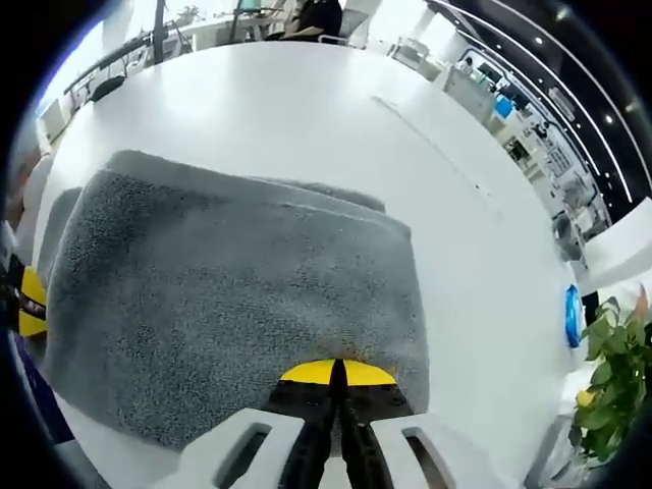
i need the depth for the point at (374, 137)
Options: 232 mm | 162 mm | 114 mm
232 mm
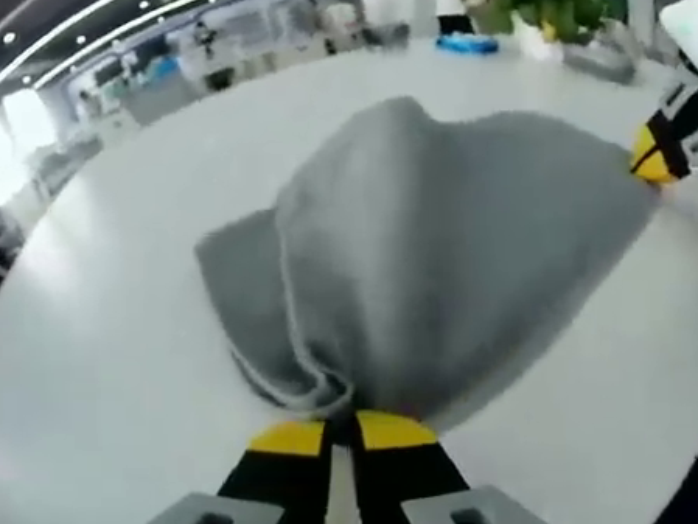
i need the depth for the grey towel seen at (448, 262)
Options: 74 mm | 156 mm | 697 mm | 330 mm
156 mm
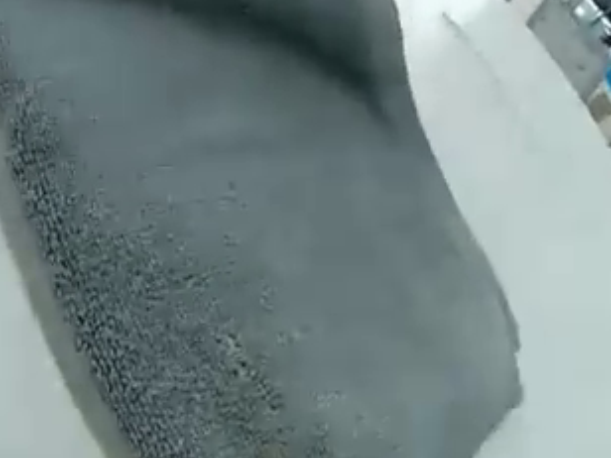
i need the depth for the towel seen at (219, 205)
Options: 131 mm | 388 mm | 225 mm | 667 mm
131 mm
